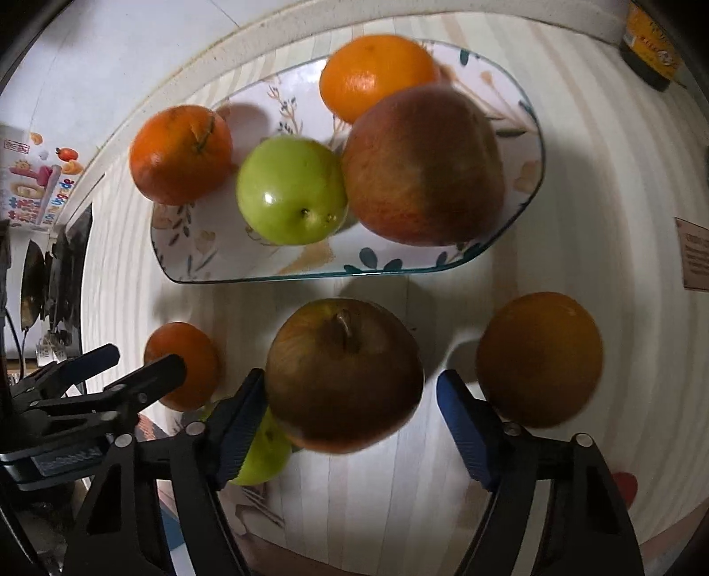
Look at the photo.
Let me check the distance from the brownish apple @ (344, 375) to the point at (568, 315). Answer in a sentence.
Taking depth into account, the brownish apple @ (344, 375) and the point at (568, 315) are 8.1 cm apart.
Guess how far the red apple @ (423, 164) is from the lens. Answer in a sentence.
Along the camera's viewing axis, the red apple @ (423, 164) is 7.3 cm out.
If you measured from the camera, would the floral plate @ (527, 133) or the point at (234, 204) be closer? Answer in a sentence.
Looking at the floral plate @ (527, 133) and the point at (234, 204), what sits nearer the lens is the floral plate @ (527, 133).
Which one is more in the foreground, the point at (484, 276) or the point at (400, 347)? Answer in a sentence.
In the comparison between the point at (484, 276) and the point at (400, 347), the closer to the camera is the point at (400, 347).
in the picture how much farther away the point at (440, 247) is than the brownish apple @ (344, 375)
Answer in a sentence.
The front-to-back separation from the brownish apple @ (344, 375) back to the point at (440, 247) is 2.0 cm.
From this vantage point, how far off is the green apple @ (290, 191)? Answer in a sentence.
From the viewpoint of this photo, the green apple @ (290, 191) is 9.9 cm away.
